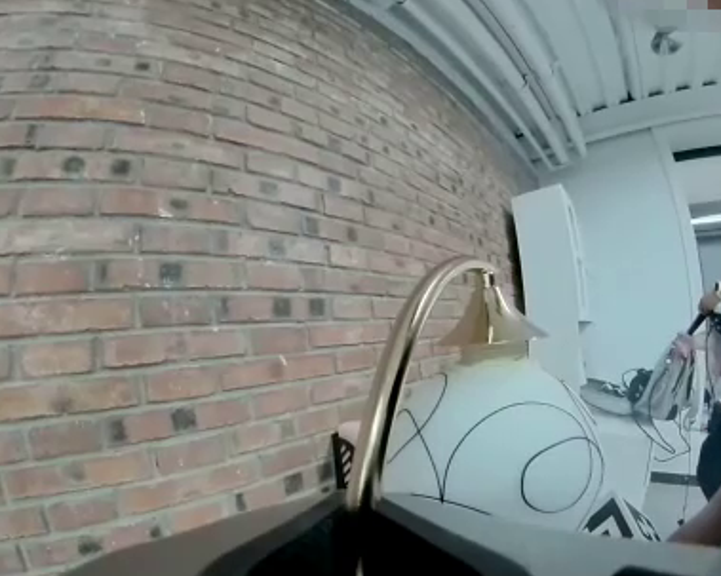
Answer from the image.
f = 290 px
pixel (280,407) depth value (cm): 48.3
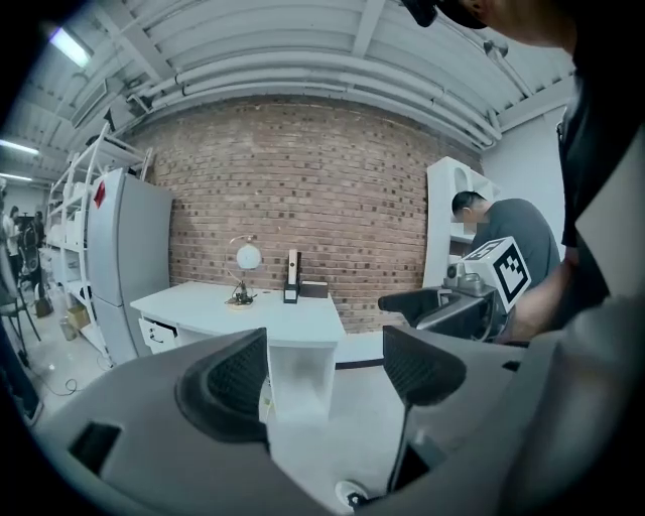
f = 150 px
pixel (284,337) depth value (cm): 56.7
